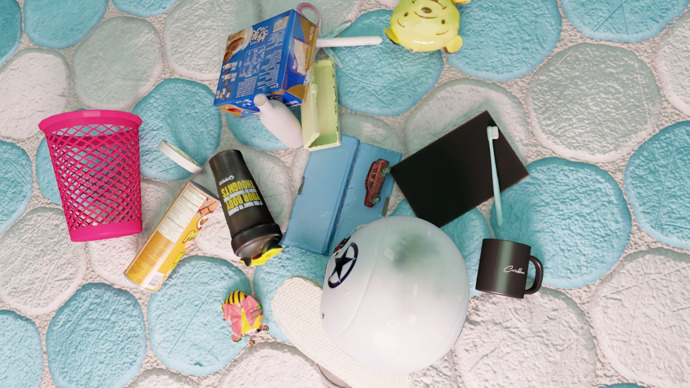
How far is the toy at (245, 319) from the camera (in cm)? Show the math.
Edges: (234, 290), (251, 336)
True size across the view ≈ 9.0 cm
Size in the image = sqrt((251 - 234)^2 + (336 - 290)^2) = 49 px
Focal length ≈ 490 px
Depth = focal length * true size / size in the image = 490 * 9.0 / 49 = 90.0 cm
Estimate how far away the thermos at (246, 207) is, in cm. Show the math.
Edges: (213, 155), (266, 262)
True size across the view ≈ 22.5 cm
Size in the image = sqrt((266 - 213)^2 + (262 - 155)^2) = 119 px
Depth = focal length * true size / size in the image = 490 * 22.5 / 119 = 92.6 cm
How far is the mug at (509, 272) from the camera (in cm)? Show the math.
Edges: (478, 263), (543, 274)
True size across the view ≈ 11.0 cm
Size in the image = sqrt((543 - 478)^2 + (274 - 263)^2) = 66 px
Depth = focal length * true size / size in the image = 490 * 11.0 / 66 = 81.7 cm
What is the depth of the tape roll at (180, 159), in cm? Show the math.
Edges: (159, 143), (200, 172)
True size across the view ≈ 9.8 cm
Size in the image = sqrt((200 - 159)^2 + (172 - 143)^2) = 50 px
Depth = focal length * true size / size in the image = 490 * 9.8 / 50 = 96.0 cm
